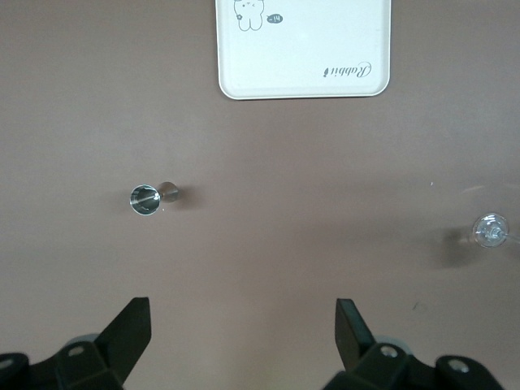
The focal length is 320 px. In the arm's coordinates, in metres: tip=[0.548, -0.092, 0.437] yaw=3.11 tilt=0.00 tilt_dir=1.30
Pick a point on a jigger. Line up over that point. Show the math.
Jigger: at (147, 197)
Where the gripper would land: (257, 210)
Offset right in the picture ≈ -0.171 m
Offset up in the picture ≈ 0.038 m
Picture right, in the arm's axes = (cos(yaw), sin(yaw)) = (cos(3.11), sin(3.11)) = (-1.000, 0.032)
Picture up, in the arm's axes = (-sin(yaw), cos(yaw)) = (-0.032, -1.000)
Move = offset right * picture right + offset up * picture up = -0.171 * (-1.000, 0.032) + 0.038 * (-0.032, -1.000) = (0.170, -0.043) m
New position = tip + move = (0.548, -0.092) + (0.170, -0.043) = (0.718, -0.135) m
Length of the move = sqrt(0.170^2 + (-0.043)^2) = 0.175 m
Lined up to begin with (within 0.02 m)? 0.175 >= 0.02, so no
